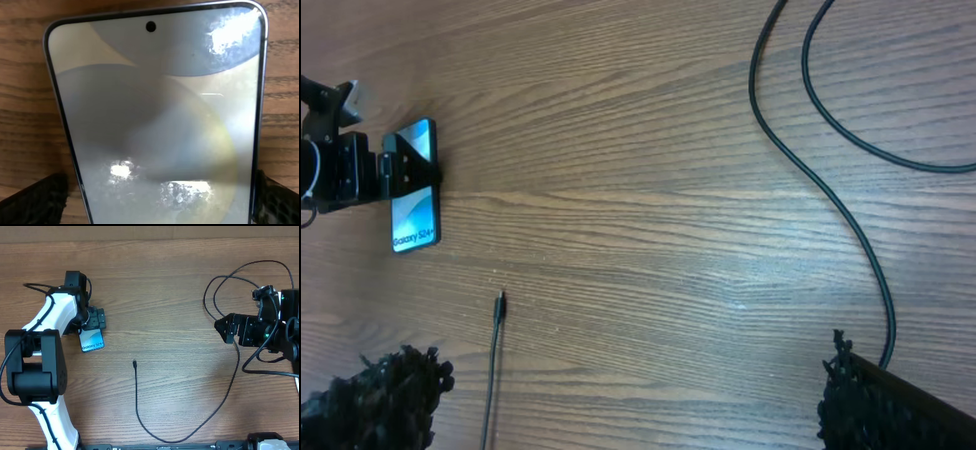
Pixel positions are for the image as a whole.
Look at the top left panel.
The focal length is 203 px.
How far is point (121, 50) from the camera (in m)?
0.071
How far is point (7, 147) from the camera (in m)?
0.092
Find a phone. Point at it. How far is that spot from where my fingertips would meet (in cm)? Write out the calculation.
Where the fingertips would meet: at (158, 184), depth ~ 9.5 cm
Phone: at (154, 106), depth ~ 7.7 cm
Forward = object depth - fingertip depth = 7.7 - 9.5 = -1.8 cm
Right of the fingertips ~ -0.1 cm
Down from the fingertips ~ -3.6 cm
Straight-line distance = sqrt(forward**2 + right**2 + down**2) = sqrt((-1.8)**2 + (-0.1)**2 + (-3.6)**2) = 4.0 cm
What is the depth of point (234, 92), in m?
0.075
